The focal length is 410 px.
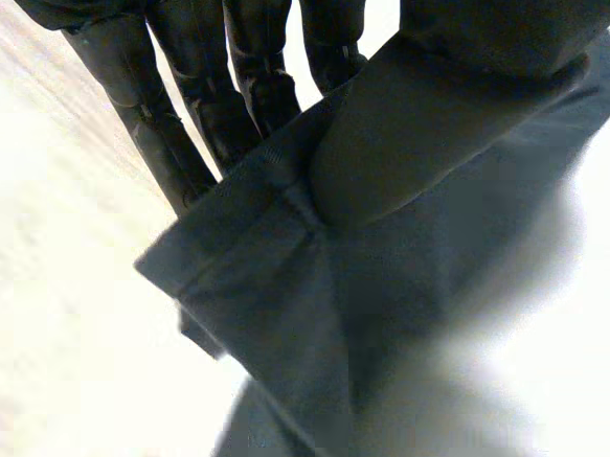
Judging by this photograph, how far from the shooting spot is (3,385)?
52.8 centimetres

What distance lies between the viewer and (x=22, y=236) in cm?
54.0

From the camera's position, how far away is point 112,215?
592mm

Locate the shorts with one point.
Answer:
(294, 293)

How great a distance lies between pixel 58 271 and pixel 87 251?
44 mm

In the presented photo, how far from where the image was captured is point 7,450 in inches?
20.81

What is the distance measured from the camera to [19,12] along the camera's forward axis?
0.545 meters

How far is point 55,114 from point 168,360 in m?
0.366

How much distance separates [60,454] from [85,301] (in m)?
0.188

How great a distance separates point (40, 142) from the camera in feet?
1.809

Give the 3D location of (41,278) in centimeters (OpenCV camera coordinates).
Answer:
(-34.9, 6.7, 54.9)

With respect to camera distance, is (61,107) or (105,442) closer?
(105,442)

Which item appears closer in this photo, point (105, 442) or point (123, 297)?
point (105, 442)

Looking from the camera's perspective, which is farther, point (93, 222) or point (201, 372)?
point (93, 222)

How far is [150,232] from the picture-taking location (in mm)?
617

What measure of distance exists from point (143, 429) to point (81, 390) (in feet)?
0.825

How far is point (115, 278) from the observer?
23.35 inches

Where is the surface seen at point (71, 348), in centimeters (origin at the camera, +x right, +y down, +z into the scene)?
(-31.9, 16.5, 56.5)
